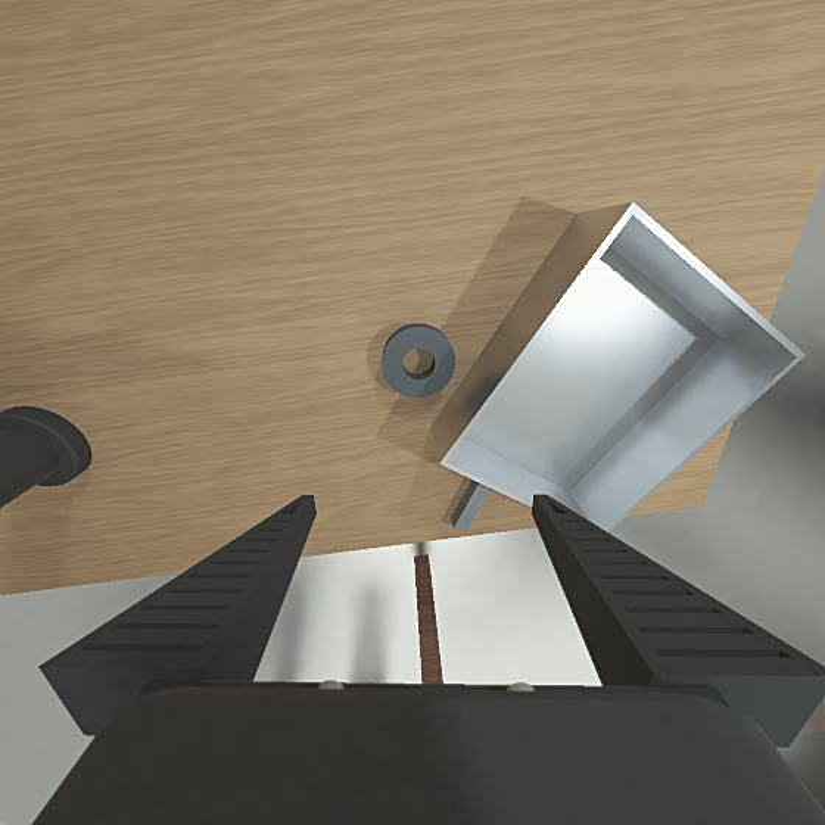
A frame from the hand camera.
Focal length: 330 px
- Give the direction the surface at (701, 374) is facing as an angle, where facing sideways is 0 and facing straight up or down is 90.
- about 0°
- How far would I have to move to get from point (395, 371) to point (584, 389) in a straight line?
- about 0.205 m
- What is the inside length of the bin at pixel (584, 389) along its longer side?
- about 0.228 m
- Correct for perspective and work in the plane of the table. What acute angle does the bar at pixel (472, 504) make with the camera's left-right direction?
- about 70°
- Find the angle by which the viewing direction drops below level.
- about 64°
